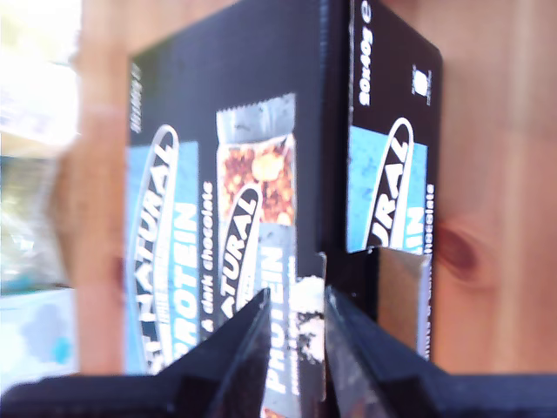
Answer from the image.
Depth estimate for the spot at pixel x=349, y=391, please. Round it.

Depth: 10 centimetres.

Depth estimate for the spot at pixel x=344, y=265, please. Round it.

Depth: 13 centimetres.

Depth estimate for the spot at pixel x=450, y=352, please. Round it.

Depth: 20 centimetres.

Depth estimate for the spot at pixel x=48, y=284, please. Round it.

Depth: 46 centimetres.

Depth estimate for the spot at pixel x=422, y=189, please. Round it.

Depth: 18 centimetres.

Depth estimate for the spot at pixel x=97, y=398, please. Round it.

Depth: 5 centimetres.

